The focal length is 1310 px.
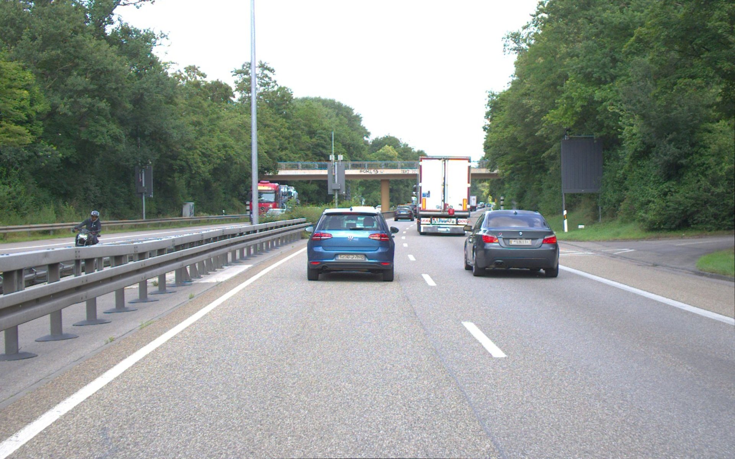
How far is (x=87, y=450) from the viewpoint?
8.15m

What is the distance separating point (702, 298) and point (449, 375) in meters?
11.2

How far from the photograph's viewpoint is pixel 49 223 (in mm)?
66835

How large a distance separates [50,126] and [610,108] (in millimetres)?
31463

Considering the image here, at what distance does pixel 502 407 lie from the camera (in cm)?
1003

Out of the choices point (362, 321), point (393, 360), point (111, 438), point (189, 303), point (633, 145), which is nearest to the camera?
point (111, 438)

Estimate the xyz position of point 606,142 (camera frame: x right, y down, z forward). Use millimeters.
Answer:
(12465, -4240, 67799)

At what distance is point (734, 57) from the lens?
35.3 meters

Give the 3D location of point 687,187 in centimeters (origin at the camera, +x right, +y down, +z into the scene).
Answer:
(1255, -143, 5106)

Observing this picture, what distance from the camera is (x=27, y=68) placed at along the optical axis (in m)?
65.0

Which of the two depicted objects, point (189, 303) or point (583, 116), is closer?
point (189, 303)

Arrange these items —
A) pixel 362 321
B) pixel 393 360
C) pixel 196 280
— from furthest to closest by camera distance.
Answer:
pixel 196 280 > pixel 362 321 > pixel 393 360

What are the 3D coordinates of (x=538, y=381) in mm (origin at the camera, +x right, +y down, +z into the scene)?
(1525, 1368, 11530)

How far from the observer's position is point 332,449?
8.19m

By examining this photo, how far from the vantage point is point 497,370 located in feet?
40.2

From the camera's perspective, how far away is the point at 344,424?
9170 millimetres

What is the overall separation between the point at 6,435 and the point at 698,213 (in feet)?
147

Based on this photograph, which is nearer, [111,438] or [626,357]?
[111,438]

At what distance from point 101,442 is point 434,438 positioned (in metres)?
2.16

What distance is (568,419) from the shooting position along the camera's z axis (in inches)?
372

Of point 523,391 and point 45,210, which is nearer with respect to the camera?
point 523,391

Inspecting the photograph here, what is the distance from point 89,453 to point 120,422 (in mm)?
1098

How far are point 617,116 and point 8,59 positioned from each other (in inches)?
1148
